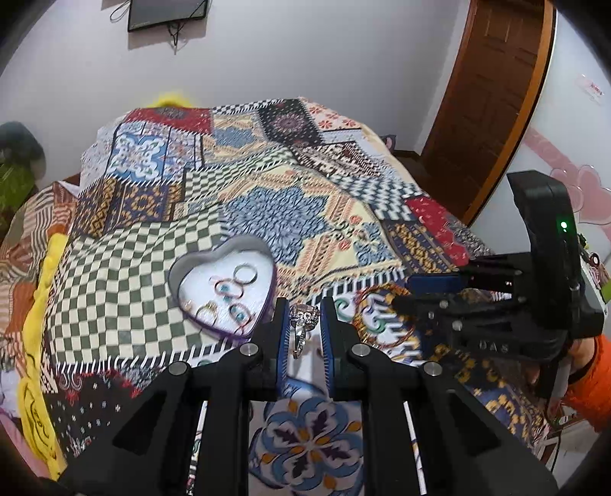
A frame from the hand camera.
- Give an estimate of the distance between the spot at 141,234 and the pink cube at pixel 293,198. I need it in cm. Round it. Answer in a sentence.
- This image doesn't seem to have a pink cube in it.
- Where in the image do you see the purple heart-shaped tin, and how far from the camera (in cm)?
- 225,282, 20 cm
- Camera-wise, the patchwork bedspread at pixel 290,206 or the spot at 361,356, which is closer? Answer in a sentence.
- The nearer one is the spot at 361,356.
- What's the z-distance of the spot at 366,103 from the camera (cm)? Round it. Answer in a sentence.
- I'd say 144 cm.
